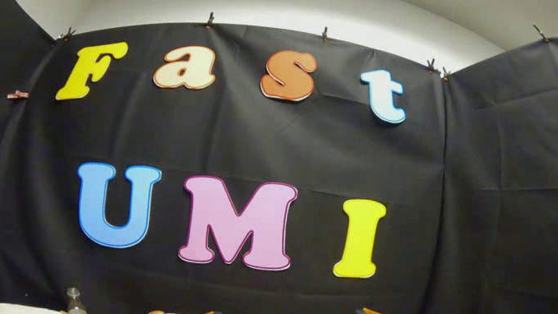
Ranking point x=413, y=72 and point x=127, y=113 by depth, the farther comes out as point x=413, y=72.
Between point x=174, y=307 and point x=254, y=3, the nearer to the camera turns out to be point x=174, y=307.
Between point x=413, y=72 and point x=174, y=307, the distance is 147.9 centimeters.
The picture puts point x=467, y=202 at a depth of 80.6 centimeters.
